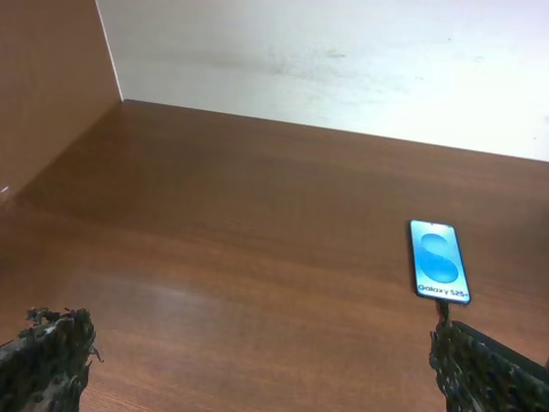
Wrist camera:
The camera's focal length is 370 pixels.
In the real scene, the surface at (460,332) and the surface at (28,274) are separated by 60cm, point to point.
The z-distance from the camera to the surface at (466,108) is 78cm.
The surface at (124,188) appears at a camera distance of 68cm.
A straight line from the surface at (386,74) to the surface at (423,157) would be 19cm long.
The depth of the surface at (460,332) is 9cm.
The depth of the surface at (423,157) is 81cm.
